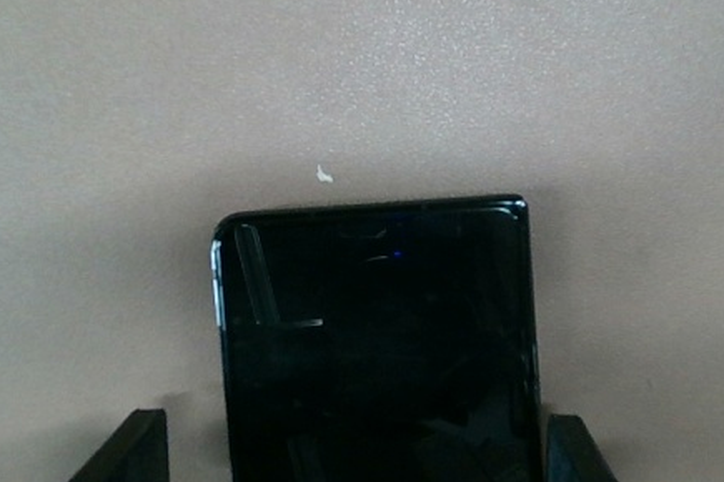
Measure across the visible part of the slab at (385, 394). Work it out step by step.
Real span ≈ 7.0 cm
Opposite edges: (226, 406), (538, 384)
Span in pixels = √((538 − 226)² + (406 − 384)²) = 313 px
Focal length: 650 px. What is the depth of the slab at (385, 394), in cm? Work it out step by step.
Depth = focal length × real span / span in pixels = 650 × 7.0 / 313 = 14.5 cm
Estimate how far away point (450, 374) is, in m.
0.14
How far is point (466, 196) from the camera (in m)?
0.14
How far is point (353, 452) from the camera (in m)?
0.14
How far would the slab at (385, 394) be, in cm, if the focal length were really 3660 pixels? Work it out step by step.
Depth = focal length × real span / span in pixels = 3660 × 7.0 / 313 = 81.9 cm
